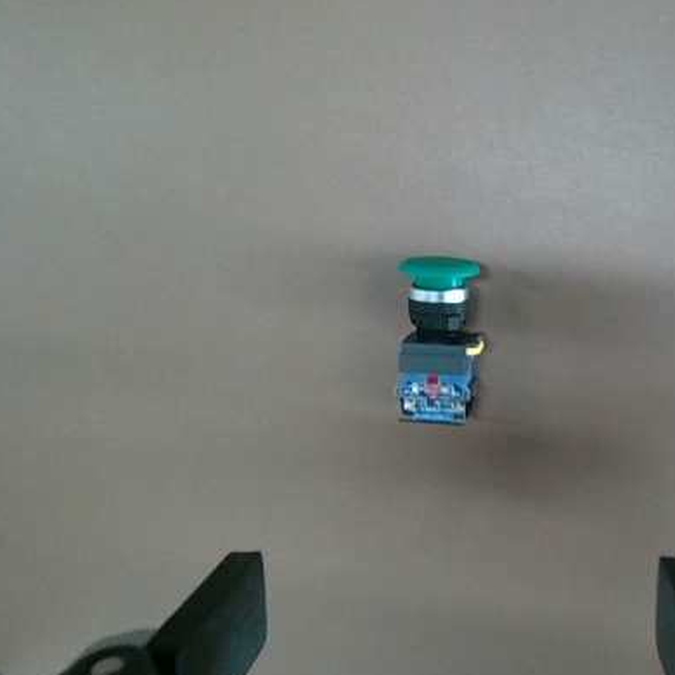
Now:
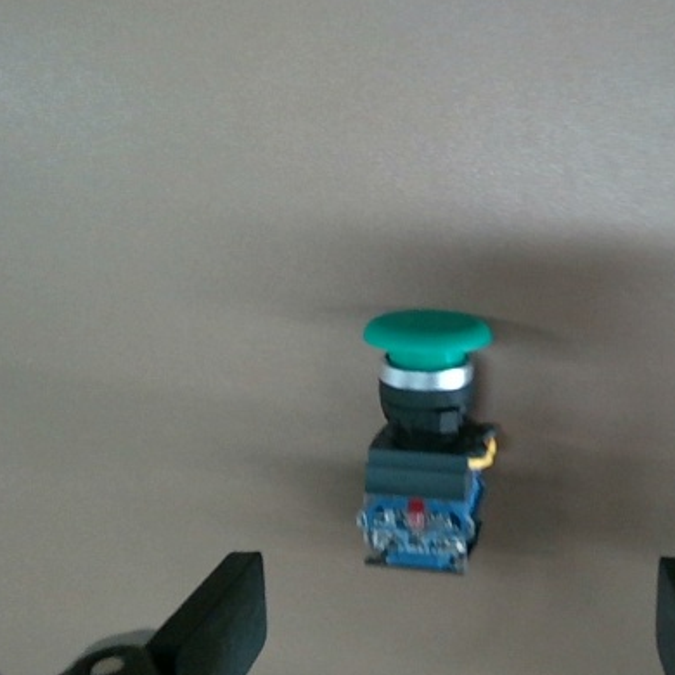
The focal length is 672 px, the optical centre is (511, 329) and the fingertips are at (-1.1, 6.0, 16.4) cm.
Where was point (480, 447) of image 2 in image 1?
[474, 342]
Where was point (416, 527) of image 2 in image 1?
[432, 393]
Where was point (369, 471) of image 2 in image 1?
[402, 358]
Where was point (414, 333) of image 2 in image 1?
[431, 265]
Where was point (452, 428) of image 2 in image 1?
[455, 327]
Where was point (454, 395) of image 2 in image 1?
[456, 306]
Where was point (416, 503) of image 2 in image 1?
[433, 378]
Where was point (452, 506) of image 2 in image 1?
[455, 379]
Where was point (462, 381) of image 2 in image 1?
[462, 298]
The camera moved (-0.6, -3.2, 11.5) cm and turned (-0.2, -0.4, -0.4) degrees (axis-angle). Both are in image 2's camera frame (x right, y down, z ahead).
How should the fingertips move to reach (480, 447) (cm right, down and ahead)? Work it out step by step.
Match in image 1: (474, 342)
Lens distortion: small
Without the rotation = (474, 342) rotated by (0.2, 0.4, 0.4) degrees = (479, 339)
Disparity in y = 339 − 447 = -108 px
Pixels from centre = 339 − 329 = 10 px
Depth = (focal length × move down − pixels from centre × move ahead) ÷ disparity = (672 × (-3.2) − 10 × 11.5) ÷ (-108) = (-2150.4 − 115) ÷ (-108) = -2265.4 ÷ (-108) = 21.0 cm
Right of the camera = (x − centre x) × depth ÷ focal length = (480 − 511) × 21.0 ÷ 672 = -1.0 cm
Down from the camera = (y − centre y) × depth ÷ focal length = (447 − 329) × 21.0 ÷ 672 = 3.7 cm
Offset = (right, down, depth) − fingertips = (-1.0, 3.7, 21.0) − (-1.1, 6.0, 16.4) = (0.1, -2.3, 4.6) cm
Is that point where the fingertips would close? no
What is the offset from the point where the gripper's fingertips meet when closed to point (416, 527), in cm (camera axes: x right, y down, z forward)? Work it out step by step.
Match in image 1: (432, 393)
Lens distortion: small
Without the rotation = (432, 393) rotated by (0.2, 0.4, 0.4) degrees = (436, 390)
Disparity in y = 390 − 527 = -137 px
Pixels from centre = 390 − 329 = 61 px
Depth = (focal length × move down − pixels from centre × move ahead) ÷ disparity = (672 × (-3.2) − 61 × 11.5) ÷ (-137) = (-2150.4 − 701.5) ÷ (-137) = -2851.9 ÷ (-137) = 20.8 cm
Right of the camera = (x − centre x) × depth ÷ focal length = (416 − 511) × 20.8 ÷ 672 = -2.9 cm
Down from the camera = (y − centre y) × depth ÷ focal length = (527 − 329) × 20.8 ÷ 672 = 6.1 cm
Offset = (right, down, depth) − fingertips = (-2.9, 6.1, 20.8) − (-1.1, 6.0, 16.4) = (-1.8, 0.1, 4.4) cm
Is that point where the fingertips would close? no
